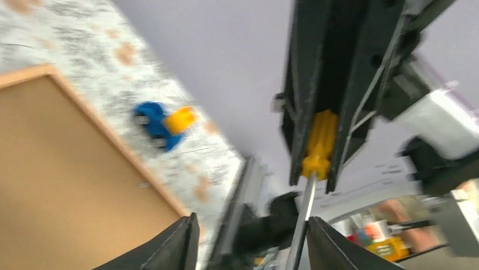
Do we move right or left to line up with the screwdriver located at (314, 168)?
Right.
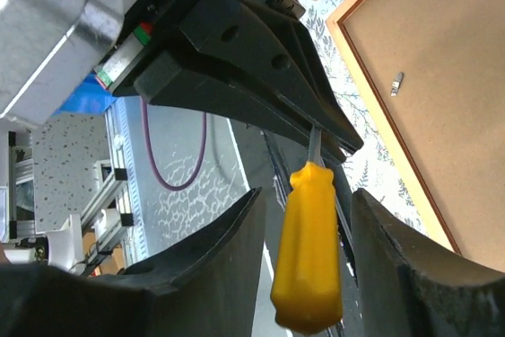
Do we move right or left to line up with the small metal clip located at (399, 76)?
Right.
